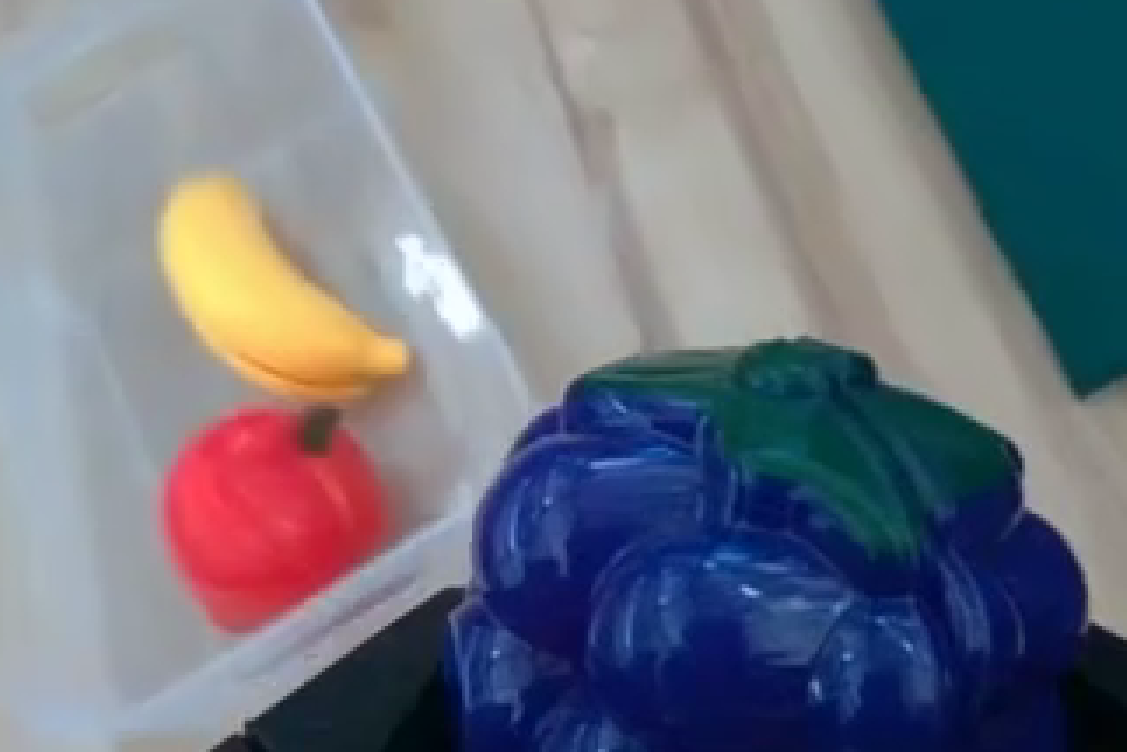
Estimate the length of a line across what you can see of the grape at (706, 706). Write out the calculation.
Real size ≈ 4.6 cm
Edges: (453, 706), (1065, 706)
Size in pixels = 1065 − 453 = 612 px
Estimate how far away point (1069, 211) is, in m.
0.292
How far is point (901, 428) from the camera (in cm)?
8.5
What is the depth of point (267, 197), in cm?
37.2
